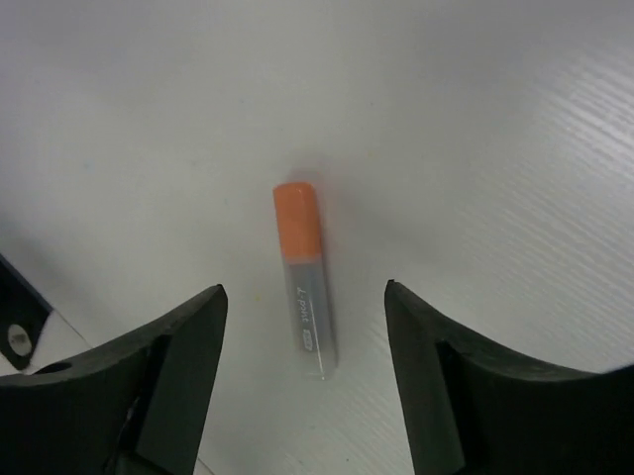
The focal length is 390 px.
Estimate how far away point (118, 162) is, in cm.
28.9
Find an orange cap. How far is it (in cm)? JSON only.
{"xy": [295, 200], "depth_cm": 21.7}
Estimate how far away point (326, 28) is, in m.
0.21
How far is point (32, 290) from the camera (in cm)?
35.1
